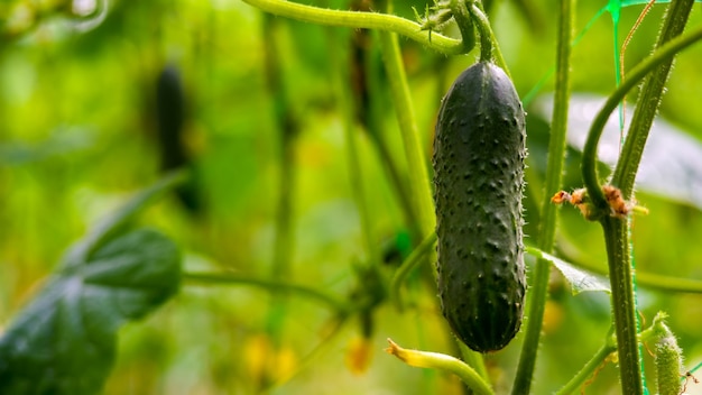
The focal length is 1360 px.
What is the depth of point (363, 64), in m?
0.83
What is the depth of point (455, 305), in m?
0.50
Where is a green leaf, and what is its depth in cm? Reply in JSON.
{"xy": [573, 274], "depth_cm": 55.5}
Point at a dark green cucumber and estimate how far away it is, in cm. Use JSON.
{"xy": [480, 208], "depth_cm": 50.4}
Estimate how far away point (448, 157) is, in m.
0.52
